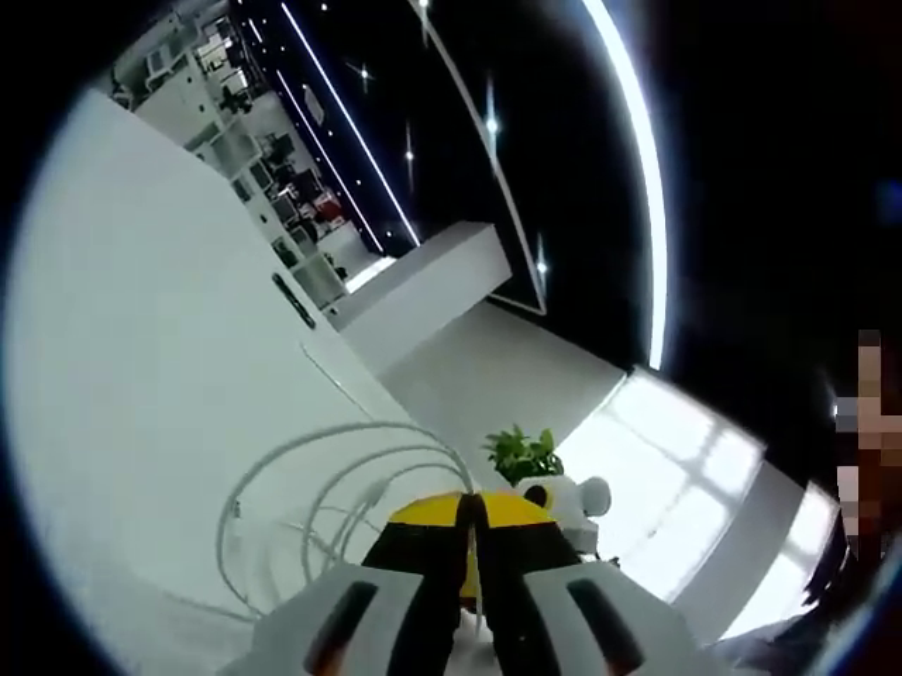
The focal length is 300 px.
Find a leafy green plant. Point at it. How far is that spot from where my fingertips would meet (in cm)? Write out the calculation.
Where the fingertips would meet: at (459, 469), depth ≈ 12.4 cm
Leafy green plant: at (517, 457), depth ≈ 98.4 cm
Forward = object depth - fingertip depth = 98.4 - 12.4 = 86.0 cm
Right of the fingertips ≈ 18.6 cm
Down from the fingertips ≈ 30.4 cm
Straight-line distance = √(forward² + right² + down²) = √(86.0² + 18.6² + 30.4²) = 93.1 cm
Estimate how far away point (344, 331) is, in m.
2.521
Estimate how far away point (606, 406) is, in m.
2.435
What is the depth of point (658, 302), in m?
1.718
